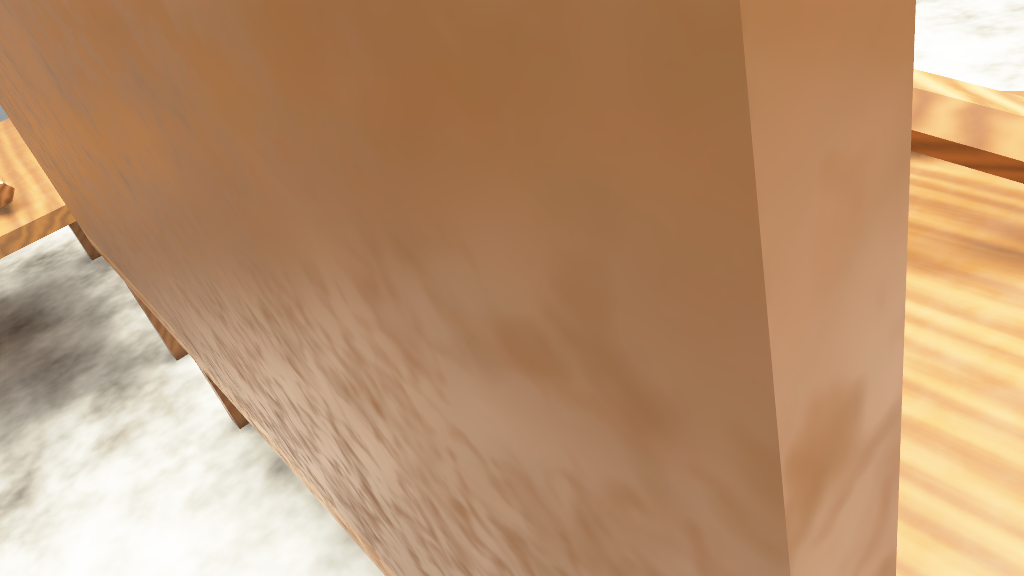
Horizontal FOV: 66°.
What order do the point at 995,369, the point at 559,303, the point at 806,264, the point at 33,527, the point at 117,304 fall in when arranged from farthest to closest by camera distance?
1. the point at 117,304
2. the point at 33,527
3. the point at 995,369
4. the point at 559,303
5. the point at 806,264

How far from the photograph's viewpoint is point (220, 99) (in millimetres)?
356

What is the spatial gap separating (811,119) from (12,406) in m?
2.876

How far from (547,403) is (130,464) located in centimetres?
214.8

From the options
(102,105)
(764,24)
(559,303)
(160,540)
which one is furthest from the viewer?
(160,540)

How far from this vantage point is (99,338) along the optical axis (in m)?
2.697

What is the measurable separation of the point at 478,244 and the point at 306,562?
1618mm

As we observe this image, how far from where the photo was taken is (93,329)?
276.1cm

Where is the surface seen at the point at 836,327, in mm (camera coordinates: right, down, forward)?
(69, 8, 169)

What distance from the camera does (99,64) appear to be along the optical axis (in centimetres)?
53.9

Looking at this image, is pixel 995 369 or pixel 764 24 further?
pixel 995 369

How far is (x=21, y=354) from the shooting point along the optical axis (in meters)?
2.745

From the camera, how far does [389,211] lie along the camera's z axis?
0.270 metres

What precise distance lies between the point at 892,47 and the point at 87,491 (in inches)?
90.71

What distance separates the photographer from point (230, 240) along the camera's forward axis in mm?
517

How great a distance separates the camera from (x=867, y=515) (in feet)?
0.705

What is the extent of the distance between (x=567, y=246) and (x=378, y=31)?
0.076 metres

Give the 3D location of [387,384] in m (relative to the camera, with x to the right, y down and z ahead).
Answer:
(-0.063, 0.049, 0.402)

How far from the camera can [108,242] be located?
1.390 metres

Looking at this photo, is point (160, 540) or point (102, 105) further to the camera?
point (160, 540)

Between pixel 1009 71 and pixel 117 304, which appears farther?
pixel 117 304

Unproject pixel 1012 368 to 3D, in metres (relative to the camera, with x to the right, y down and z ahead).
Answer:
(0.512, 0.082, 0.810)

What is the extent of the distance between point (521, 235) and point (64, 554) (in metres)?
2.085
